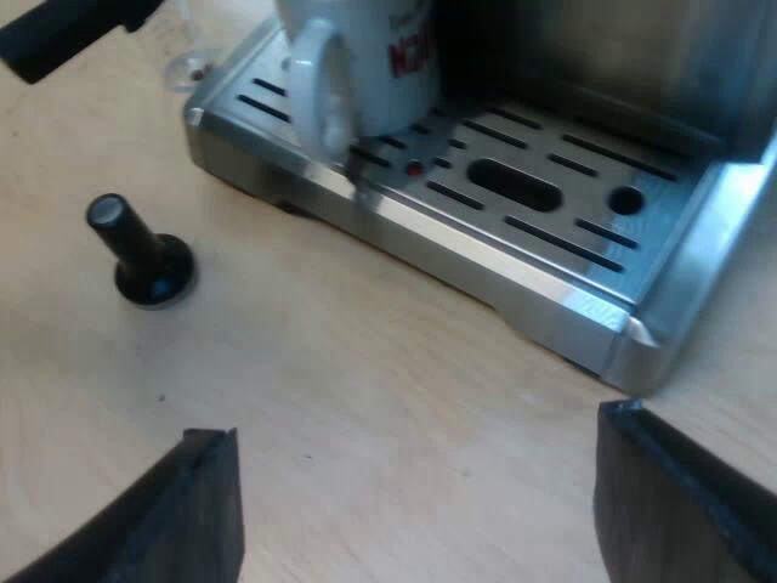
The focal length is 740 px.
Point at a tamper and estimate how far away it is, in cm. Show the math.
Pixel: (140, 255)
Opposite edges: (86, 220), (183, 291)
Size in the image = √((183 - 86)² + (291 - 220)²) = 120 px
Real size ≈ 7.2 cm
Depth = focal length · real size / size in the image = 740 · 7.2 / 120 = 44.4 cm
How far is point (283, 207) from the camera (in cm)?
48.5
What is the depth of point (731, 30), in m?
0.34
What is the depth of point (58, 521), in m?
0.40
